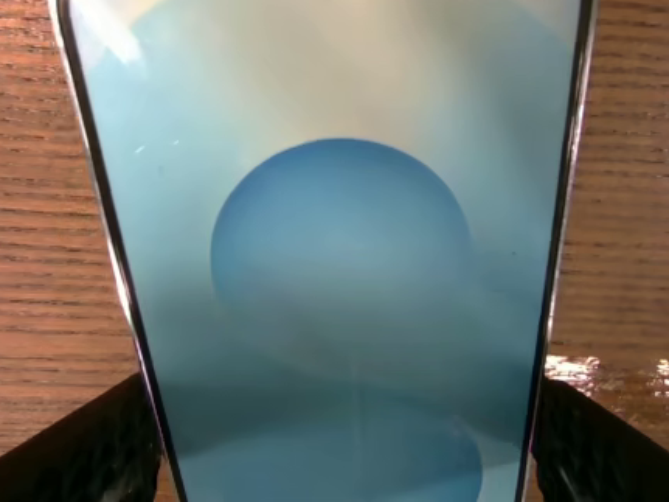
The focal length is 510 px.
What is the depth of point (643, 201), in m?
0.088
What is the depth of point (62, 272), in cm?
8.5
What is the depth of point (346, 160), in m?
0.067
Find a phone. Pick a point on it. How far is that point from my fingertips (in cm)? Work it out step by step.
Where the fingertips would meet: pixel (348, 403), depth: about 9.5 cm
Phone: pixel (329, 89), depth: about 6.5 cm
Forward = object depth - fingertip depth = 6.5 - 9.5 = -3.0 cm
Right of the fingertips: about -0.2 cm
Down from the fingertips: about -5.1 cm
Distance = sqrt(forward^2 + right^2 + down^2) = sqrt((-3.0)^2 + (-0.2)^2 + (-5.1)^2) = 5.9 cm
